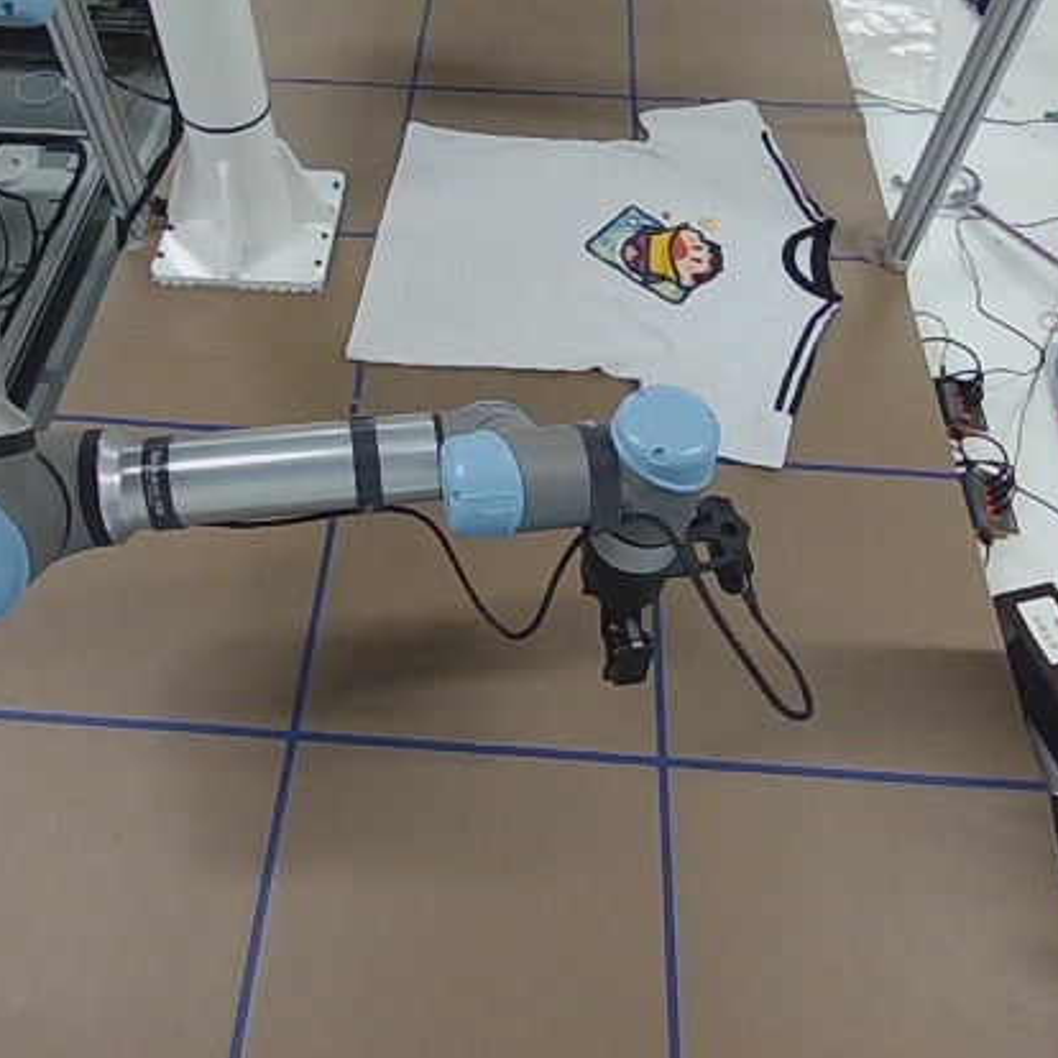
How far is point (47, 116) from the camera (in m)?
1.283
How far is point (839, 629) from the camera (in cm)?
109.8
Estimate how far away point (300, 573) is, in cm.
114.0
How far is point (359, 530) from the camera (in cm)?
117.3
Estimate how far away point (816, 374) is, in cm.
132.7
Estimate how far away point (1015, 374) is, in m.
1.467
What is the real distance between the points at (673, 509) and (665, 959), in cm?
48.7
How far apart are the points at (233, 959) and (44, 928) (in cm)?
19.0
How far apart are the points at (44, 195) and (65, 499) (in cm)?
230.1
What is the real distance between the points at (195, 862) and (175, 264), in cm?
87.1
